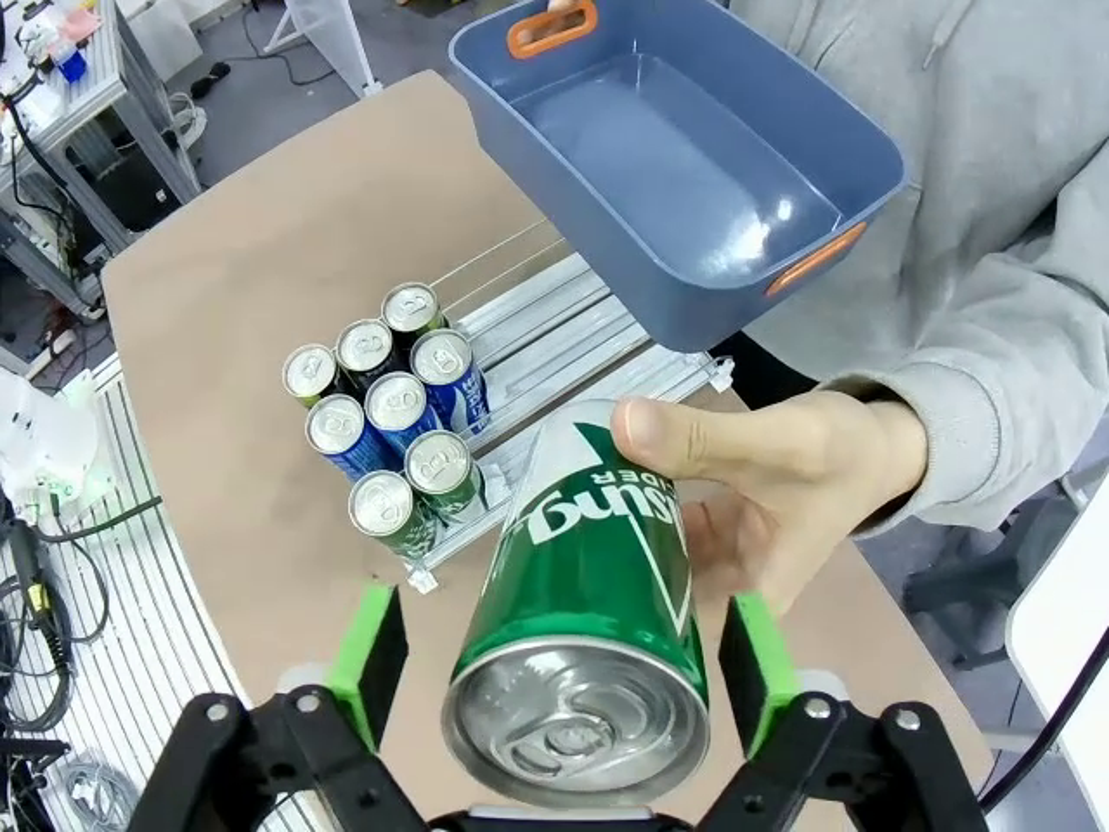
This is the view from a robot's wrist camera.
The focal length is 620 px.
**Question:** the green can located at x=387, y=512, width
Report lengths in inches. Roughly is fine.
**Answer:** It measures about 2 inches.

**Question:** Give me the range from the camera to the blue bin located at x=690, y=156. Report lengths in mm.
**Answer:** Its depth is about 432 millimeters.

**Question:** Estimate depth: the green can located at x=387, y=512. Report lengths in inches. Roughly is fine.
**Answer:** The green can located at x=387, y=512 sits about 18 inches away.

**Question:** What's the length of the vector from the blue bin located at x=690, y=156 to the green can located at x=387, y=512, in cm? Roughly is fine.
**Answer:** Looks like 35 centimeters.

